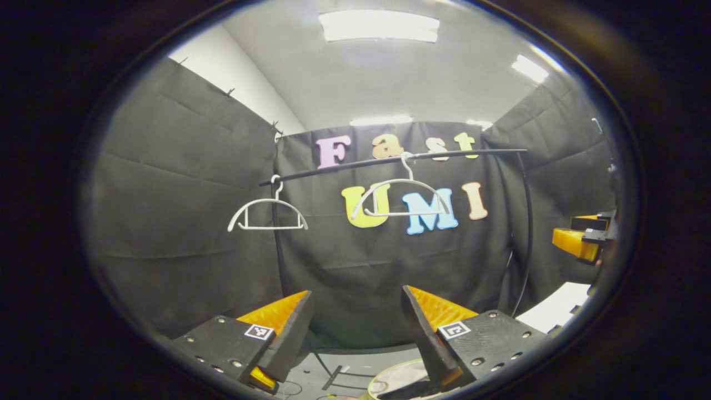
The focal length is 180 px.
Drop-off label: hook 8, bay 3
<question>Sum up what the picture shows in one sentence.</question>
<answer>A fisheye view shows a gripper facing two pale hangers on a dark rail, with colourful letters on a black cloth backdrop.</answer>
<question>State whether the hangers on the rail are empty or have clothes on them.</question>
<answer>Both hangers are empty.</answer>
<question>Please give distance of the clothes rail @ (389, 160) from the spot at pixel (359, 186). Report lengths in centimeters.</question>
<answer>70.2cm</answer>
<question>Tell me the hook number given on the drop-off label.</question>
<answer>The label gives hook 8.</answer>
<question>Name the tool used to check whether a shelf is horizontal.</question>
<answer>A spirit level</answer>
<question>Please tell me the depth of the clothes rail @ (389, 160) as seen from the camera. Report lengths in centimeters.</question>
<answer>50.5cm</answer>
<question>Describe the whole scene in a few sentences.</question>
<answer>Two pale hangers hang from a dark rail in a space lined with black cloth. Colourful letters are fixed to the cloth at the back, and bright lights shine from the ceiling. Two black and orange gripper fingers reach in from the bottom of the round, fisheye view.</answer>
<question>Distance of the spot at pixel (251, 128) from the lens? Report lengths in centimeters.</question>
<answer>107.1cm</answer>
